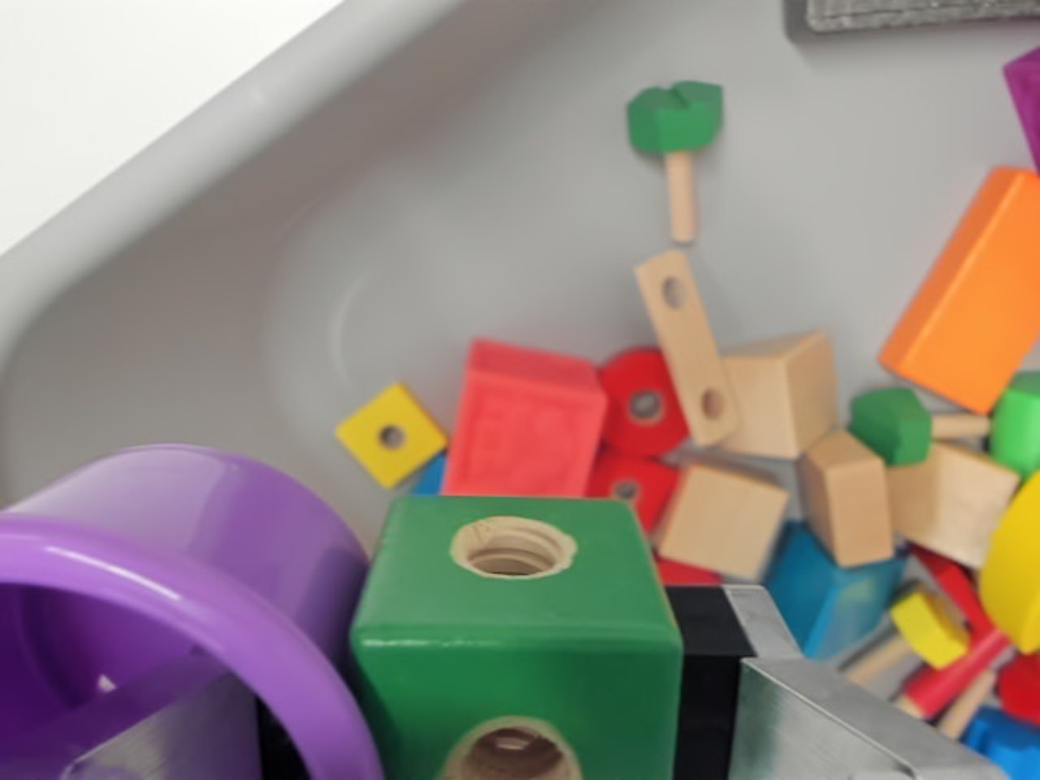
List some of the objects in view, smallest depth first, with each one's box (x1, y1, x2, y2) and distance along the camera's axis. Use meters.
- red wooden block: [444, 340, 608, 497]; 0.312 m
- blue wooden block: [765, 523, 905, 660]; 0.332 m
- natural wooden block: [800, 431, 894, 567]; 0.335 m
- orange wooden block: [879, 167, 1040, 413]; 0.337 m
- natural wooden block: [722, 332, 838, 458]; 0.338 m
- natural wooden block: [887, 444, 1019, 569]; 0.356 m
- red wooden block: [600, 348, 689, 457]; 0.357 m
- natural wooden block: [656, 463, 788, 578]; 0.361 m
- blue wooden block: [410, 453, 447, 496]; 0.362 m
- yellow square block: [336, 384, 447, 488]; 0.363 m
- red wooden block: [588, 450, 678, 533]; 0.367 m
- yellow square block: [890, 588, 970, 670]; 0.368 m
- red wooden block: [655, 556, 722, 585]; 0.375 m

